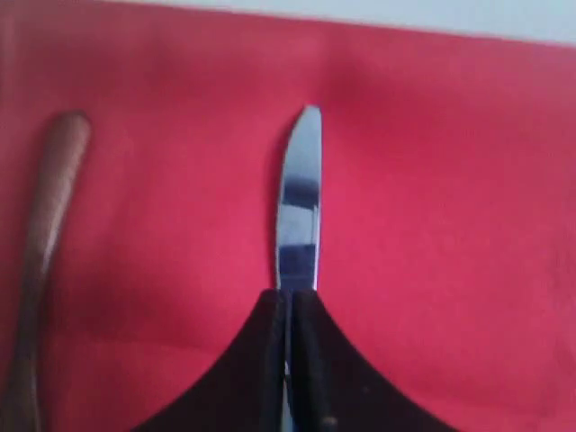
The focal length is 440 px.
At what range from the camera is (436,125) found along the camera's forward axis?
17.4 centimetres

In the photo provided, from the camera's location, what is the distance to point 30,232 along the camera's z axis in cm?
17.2

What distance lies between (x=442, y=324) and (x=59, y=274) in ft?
0.467

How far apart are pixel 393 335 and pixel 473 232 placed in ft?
0.157

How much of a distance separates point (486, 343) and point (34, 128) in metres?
0.192

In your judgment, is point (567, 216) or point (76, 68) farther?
point (76, 68)

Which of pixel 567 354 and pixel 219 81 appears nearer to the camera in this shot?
pixel 567 354

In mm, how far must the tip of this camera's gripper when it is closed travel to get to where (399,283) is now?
57

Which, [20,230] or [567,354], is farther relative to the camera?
[20,230]

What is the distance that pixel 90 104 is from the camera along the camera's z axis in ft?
0.608

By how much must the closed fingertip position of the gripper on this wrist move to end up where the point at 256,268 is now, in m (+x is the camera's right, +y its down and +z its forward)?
(-0.012, -0.008, 0.046)

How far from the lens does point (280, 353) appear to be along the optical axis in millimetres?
91

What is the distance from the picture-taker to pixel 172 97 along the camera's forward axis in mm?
184

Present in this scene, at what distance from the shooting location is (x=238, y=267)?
166 mm

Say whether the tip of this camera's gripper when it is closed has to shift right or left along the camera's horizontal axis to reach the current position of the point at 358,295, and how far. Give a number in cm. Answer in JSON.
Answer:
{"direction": "right", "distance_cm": 2.5}

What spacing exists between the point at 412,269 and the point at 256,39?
111mm

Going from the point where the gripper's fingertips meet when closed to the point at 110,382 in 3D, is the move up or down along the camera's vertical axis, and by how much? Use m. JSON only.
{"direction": "down", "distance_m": 0.033}

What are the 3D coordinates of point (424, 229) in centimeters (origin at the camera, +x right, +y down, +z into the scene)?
(5.1, 1.1, 16.5)

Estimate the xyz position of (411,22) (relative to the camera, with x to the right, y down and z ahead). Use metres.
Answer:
(0.054, -0.076, 0.192)

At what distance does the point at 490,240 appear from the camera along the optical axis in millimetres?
163

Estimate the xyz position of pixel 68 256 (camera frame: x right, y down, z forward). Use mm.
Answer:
(-83, 22, 171)

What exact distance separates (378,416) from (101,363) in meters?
0.133

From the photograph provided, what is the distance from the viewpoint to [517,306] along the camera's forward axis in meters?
0.158

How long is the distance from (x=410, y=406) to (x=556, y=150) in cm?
13.8

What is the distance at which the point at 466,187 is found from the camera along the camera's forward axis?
168 mm
